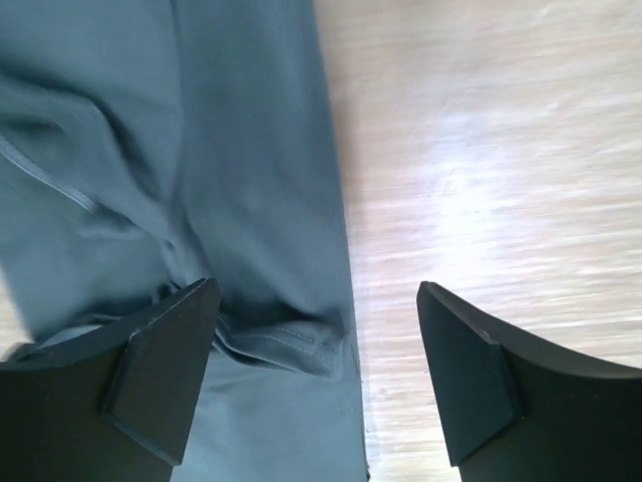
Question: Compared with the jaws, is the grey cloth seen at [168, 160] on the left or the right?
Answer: left

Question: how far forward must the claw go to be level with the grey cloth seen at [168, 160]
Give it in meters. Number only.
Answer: 0.076

